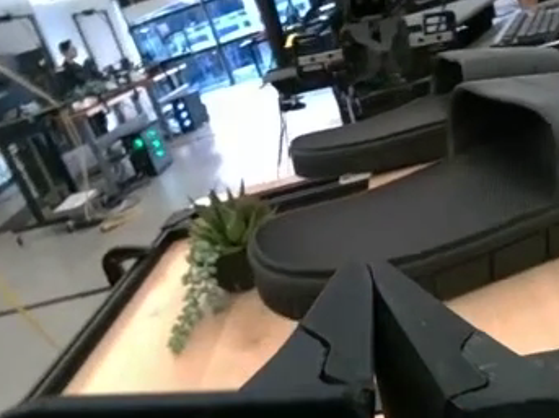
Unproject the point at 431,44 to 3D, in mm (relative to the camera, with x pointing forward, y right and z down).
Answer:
(598, 178, -193)

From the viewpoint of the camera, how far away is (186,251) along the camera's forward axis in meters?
0.77

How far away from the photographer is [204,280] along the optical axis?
58.6 centimetres

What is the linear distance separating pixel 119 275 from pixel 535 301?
0.69 metres

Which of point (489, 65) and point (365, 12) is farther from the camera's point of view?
point (365, 12)

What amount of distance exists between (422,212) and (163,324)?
0.42m

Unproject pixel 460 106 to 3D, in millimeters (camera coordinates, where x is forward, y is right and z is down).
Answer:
(275, 97, -55)

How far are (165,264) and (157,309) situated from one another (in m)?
0.13

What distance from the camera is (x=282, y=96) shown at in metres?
1.31

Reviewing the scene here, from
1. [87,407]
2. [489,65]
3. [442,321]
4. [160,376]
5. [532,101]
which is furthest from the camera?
[160,376]

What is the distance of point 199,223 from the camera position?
1.963ft

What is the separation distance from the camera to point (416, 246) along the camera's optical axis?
211 mm

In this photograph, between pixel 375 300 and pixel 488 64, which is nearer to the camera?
pixel 375 300

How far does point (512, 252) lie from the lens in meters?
0.21

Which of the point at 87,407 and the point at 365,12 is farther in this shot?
the point at 365,12

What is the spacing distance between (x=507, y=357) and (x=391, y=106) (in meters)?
0.70

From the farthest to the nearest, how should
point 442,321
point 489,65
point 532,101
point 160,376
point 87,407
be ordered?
point 160,376, point 489,65, point 532,101, point 442,321, point 87,407

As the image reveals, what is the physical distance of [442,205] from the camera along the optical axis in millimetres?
234

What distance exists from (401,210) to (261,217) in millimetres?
346

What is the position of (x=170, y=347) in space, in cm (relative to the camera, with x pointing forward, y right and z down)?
(53.9, -10.7, 13.7)

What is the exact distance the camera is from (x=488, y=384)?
0.190 ft

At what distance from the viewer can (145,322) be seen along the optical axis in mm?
613

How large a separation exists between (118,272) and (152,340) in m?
0.26
